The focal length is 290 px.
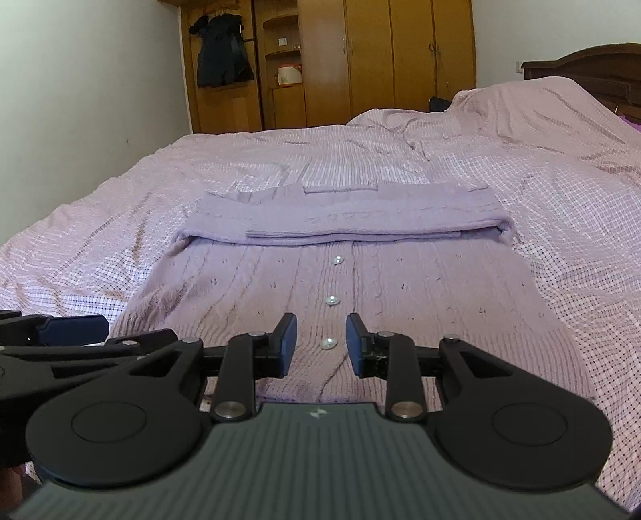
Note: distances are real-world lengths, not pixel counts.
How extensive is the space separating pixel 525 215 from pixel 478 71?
2.765m

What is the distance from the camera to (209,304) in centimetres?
28.7

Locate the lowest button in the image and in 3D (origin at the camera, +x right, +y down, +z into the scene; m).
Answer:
(329, 342), at (0.008, 0.074, 0.234)

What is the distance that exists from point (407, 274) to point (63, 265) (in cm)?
54.7

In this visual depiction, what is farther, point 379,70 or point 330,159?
point 379,70

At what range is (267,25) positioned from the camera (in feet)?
8.574

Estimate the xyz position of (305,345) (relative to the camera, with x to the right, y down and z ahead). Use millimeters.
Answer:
(-11, 77, 238)

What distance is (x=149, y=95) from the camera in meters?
2.425

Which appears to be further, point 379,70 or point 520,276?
point 379,70

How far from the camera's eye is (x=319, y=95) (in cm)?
256.9

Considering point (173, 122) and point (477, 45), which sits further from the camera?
point (173, 122)

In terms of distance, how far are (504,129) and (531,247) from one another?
0.912m

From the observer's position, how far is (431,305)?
0.272 metres

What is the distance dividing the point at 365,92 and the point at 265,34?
1.459m

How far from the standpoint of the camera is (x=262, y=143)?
115.8 cm

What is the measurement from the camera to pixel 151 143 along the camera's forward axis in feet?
8.442

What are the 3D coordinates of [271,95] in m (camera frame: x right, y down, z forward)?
(-0.533, -1.711, 2.976)

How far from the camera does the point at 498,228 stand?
1.283 ft
